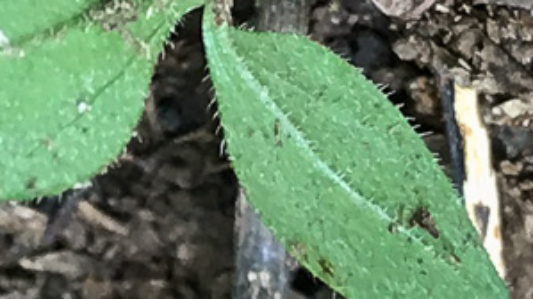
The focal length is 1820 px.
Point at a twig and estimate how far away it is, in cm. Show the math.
Position in the image: (480, 175)
Edge pixels: (462, 86), (500, 274)
Size in pixels = sqrt((500 - 462)^2 + (274 - 86)^2) = 192 px
Physical size: about 2.1 cm
Depth = focal length * physical size / size in pixels = 1820 * 2.1 / 192 = 19.9 cm
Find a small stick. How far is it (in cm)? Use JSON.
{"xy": [261, 248], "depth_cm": 19.9}
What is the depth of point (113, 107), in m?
0.171
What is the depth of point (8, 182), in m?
0.165
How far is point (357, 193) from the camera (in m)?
0.180
